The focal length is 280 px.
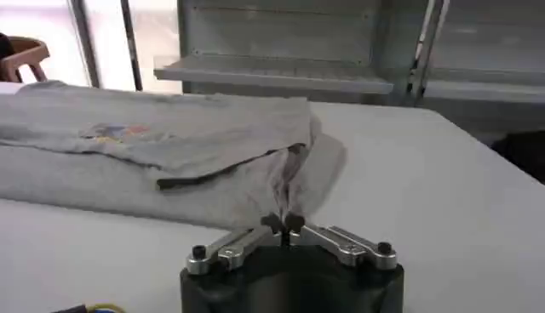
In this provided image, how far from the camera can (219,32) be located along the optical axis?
4.434 feet

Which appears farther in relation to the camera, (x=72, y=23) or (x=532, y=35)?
(x=72, y=23)

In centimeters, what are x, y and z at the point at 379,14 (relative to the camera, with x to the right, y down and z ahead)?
(46.4, -66.2, 125.2)

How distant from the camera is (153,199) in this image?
0.253 metres

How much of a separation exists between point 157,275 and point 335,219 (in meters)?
0.141

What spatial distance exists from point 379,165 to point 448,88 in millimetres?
936

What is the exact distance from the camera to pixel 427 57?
89.0 centimetres

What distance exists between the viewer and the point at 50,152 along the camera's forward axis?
1.059ft

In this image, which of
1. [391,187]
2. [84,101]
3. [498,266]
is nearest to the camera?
[498,266]

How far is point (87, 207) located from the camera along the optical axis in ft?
0.801

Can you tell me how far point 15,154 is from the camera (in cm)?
31.4

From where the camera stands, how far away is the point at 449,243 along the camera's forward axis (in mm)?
220

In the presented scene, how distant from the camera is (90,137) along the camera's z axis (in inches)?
14.12

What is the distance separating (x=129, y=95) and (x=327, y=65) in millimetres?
950

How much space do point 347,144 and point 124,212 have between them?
0.276 m

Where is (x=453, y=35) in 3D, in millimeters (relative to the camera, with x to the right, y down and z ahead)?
(812, -579, 1275)

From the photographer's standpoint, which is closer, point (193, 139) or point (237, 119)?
point (193, 139)
